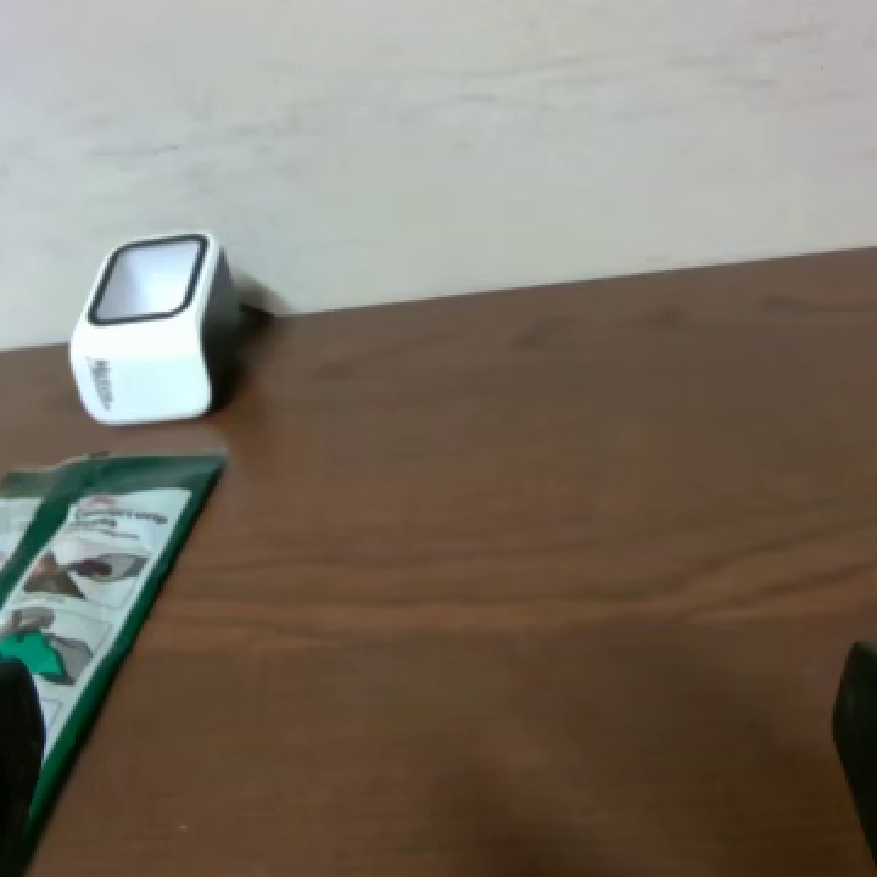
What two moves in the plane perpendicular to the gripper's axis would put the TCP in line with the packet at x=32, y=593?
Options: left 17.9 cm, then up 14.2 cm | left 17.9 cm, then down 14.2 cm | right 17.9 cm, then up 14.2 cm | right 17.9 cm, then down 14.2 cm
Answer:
left 17.9 cm, then down 14.2 cm
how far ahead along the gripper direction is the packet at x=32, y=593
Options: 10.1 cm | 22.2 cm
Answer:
22.2 cm
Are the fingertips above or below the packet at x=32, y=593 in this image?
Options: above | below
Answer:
below
